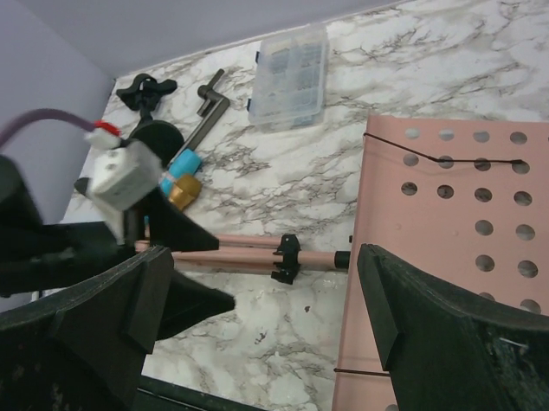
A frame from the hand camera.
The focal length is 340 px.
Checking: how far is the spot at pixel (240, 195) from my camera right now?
~61.5 centimetres
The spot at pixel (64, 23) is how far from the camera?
~83.8 centimetres
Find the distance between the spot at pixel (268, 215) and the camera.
~57.3 centimetres
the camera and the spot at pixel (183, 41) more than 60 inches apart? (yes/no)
no
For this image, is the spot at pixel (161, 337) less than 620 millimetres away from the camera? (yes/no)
yes
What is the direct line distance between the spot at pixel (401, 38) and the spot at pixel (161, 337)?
~60.3 centimetres
